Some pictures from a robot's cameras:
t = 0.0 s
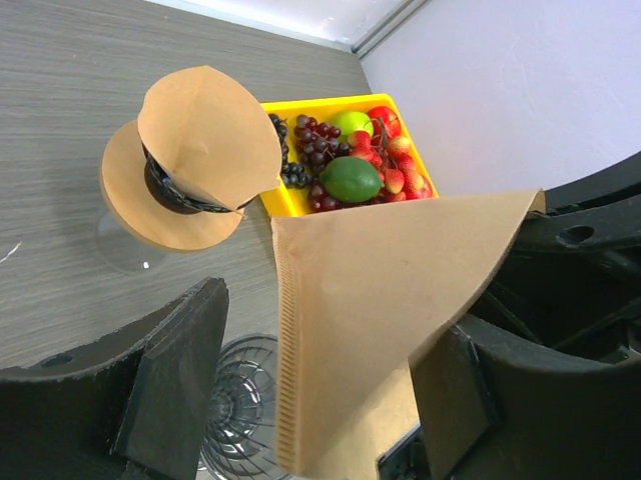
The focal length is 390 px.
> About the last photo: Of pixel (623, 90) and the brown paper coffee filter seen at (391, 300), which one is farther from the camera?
Pixel (623, 90)
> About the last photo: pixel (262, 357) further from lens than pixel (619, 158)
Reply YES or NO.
NO
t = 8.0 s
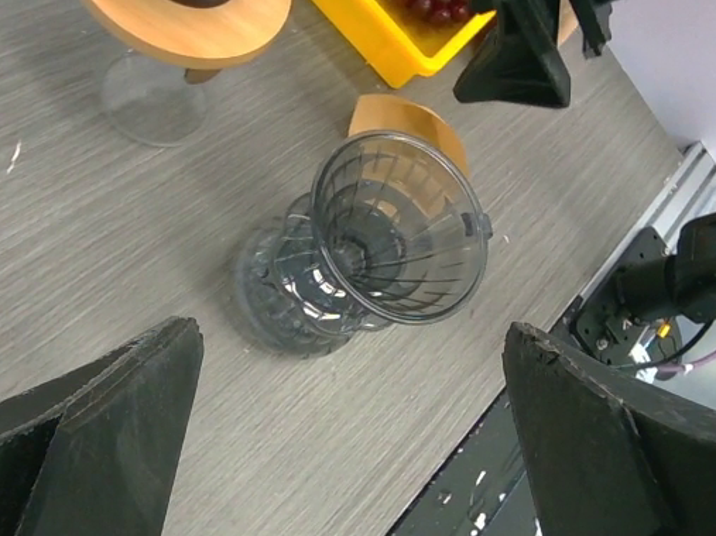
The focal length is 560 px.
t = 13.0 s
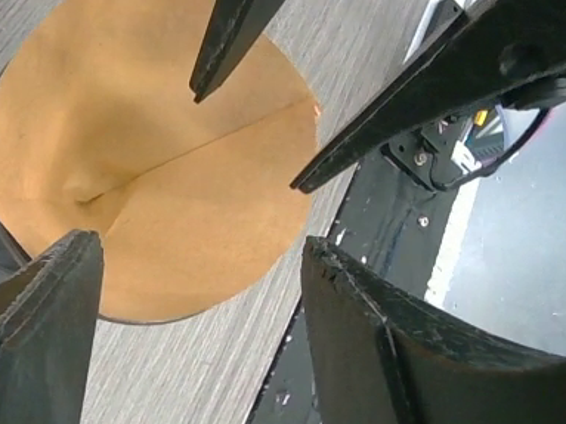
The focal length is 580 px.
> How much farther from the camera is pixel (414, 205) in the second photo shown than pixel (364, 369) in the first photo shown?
21.3 cm
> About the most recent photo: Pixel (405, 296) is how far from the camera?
Approximately 10.6 cm
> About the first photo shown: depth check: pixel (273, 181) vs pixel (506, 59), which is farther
Pixel (506, 59)
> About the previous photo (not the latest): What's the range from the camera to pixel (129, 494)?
Approximately 10.3 cm
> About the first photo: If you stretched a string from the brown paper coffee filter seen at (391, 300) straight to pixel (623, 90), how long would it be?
Approximately 68.9 cm
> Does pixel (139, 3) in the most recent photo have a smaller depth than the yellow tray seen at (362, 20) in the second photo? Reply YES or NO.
YES
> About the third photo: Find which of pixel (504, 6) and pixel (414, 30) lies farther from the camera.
Pixel (414, 30)
